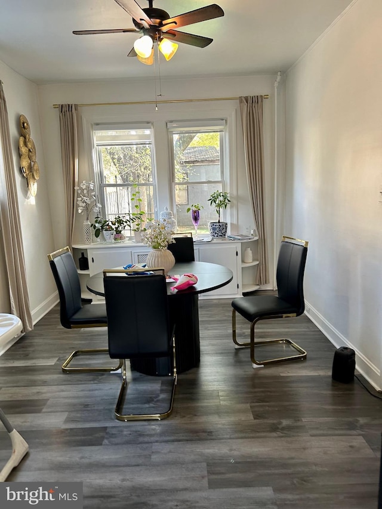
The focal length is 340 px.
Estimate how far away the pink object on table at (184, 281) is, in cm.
241.4
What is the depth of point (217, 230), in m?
4.523
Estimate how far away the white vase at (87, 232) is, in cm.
451.6
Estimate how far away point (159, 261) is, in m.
2.730
